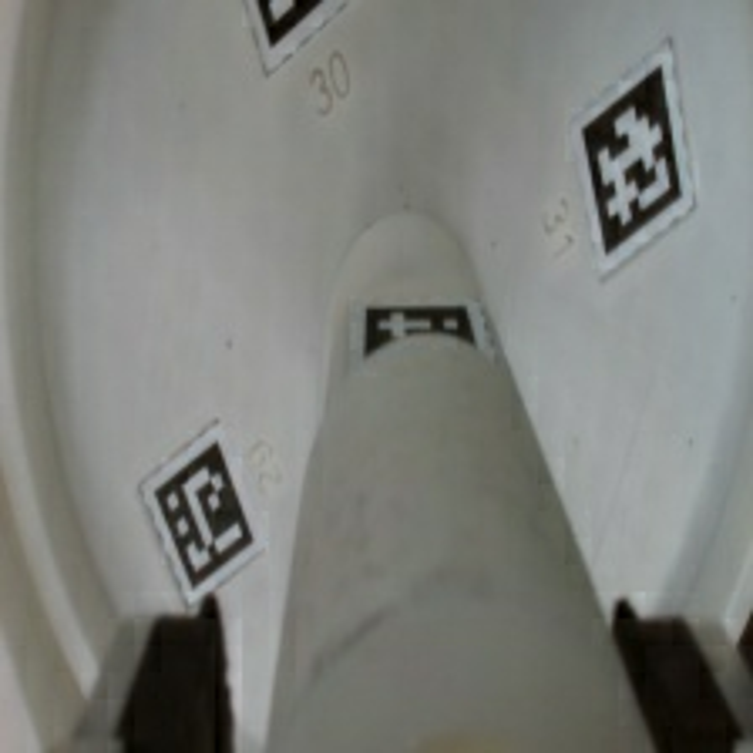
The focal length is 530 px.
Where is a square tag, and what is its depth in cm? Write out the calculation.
Pixel: (630, 149)
Edge pixels: (580, 166), (686, 150)
Apparent size = sqrt((686 - 580)^2 + (166 - 150)^2) = 107 px
Real size: about 2.6 cm
Depth = focal length * real size / apparent size = 530 * 2.6 / 107 = 12.9 cm
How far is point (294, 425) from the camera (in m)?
0.142
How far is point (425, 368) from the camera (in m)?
0.073
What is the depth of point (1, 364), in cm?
12.4
